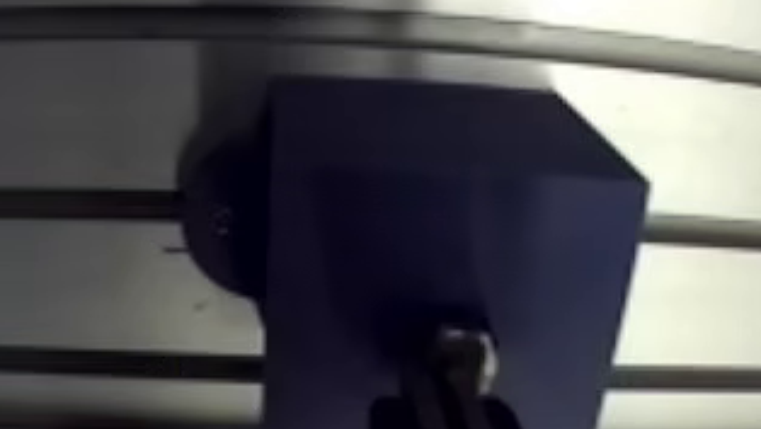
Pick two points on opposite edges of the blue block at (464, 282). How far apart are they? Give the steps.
Real size ≈ 7.3 cm
Edge pixels: (267, 282), (628, 282)
Size in pixels = 628 - 267 = 361 px
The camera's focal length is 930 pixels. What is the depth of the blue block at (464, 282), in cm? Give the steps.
Distance from the camera = focal length × real size / size in pixels = 930 × 7.3 / 361 = 18.8 cm
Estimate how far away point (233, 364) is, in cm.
27.8
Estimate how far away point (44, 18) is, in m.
0.228
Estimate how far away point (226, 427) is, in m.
0.283
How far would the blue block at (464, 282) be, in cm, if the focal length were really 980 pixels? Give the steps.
Distance from the camera = focal length × real size / size in pixels = 980 × 7.3 / 361 = 19.8 cm
